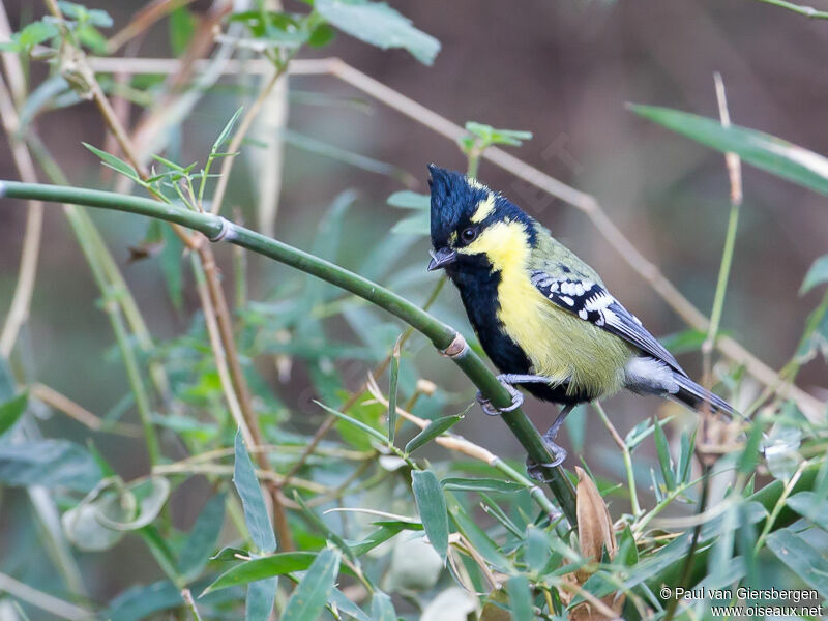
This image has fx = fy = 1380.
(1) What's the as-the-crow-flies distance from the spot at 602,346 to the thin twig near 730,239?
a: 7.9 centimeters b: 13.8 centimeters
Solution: a
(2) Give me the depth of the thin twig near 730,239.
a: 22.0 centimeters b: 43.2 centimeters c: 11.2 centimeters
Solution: b
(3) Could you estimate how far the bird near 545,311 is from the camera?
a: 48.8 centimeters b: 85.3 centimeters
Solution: a
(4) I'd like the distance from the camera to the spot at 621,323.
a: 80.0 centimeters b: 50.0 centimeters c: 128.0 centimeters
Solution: b
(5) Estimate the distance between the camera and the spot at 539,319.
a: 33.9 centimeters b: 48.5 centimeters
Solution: b
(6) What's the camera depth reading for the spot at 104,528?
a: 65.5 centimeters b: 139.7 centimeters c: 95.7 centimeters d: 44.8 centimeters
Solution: d
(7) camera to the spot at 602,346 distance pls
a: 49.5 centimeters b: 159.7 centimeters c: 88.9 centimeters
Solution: a
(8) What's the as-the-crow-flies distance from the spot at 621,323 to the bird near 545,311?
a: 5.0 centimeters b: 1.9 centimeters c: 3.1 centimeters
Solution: c
